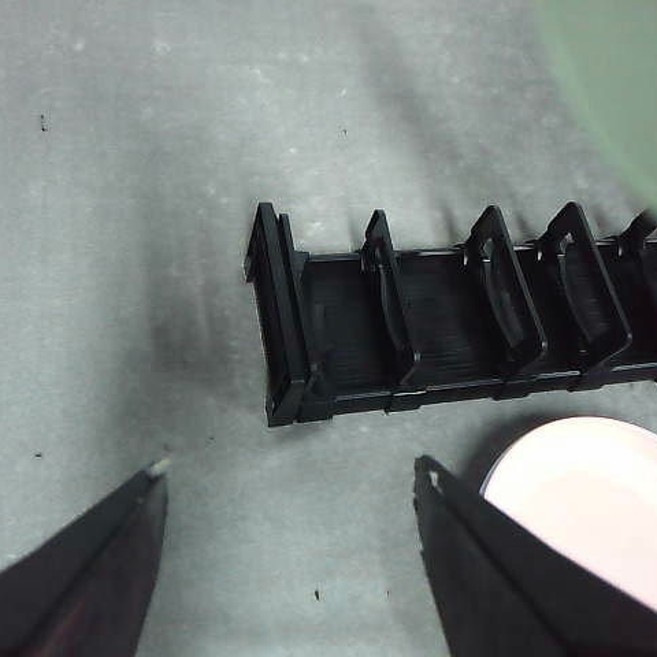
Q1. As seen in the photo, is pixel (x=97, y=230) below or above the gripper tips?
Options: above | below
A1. above

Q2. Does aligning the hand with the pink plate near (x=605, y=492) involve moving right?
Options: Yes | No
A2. Yes

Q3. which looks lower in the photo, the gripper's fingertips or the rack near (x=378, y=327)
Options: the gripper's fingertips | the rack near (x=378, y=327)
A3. the gripper's fingertips

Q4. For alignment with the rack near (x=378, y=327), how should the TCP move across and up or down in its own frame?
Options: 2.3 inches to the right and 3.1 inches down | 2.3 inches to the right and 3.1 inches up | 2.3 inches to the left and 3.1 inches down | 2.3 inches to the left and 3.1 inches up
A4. 2.3 inches to the right and 3.1 inches down

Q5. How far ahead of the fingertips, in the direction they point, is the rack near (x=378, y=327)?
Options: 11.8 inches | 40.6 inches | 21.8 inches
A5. 11.8 inches

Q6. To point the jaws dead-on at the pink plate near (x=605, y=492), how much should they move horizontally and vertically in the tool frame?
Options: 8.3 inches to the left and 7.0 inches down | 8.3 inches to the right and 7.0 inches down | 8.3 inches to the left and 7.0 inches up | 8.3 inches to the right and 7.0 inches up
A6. 8.3 inches to the right and 7.0 inches down

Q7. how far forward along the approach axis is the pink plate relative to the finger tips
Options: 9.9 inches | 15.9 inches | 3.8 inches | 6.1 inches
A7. 9.9 inches

